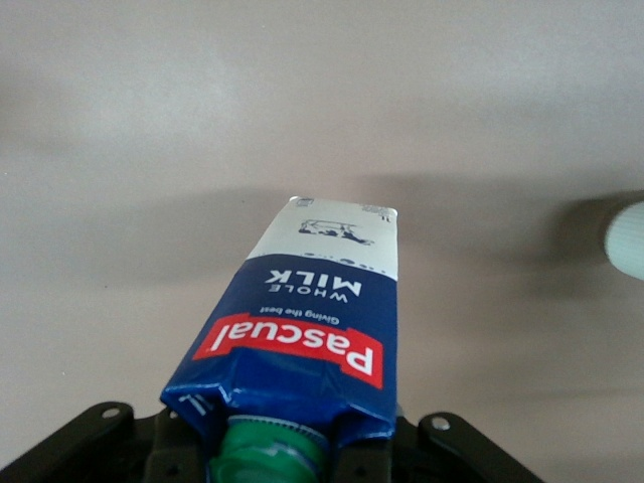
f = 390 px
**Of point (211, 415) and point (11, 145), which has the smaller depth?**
point (211, 415)

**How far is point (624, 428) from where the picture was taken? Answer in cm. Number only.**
50.5

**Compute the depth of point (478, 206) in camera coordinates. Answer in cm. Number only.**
41.5

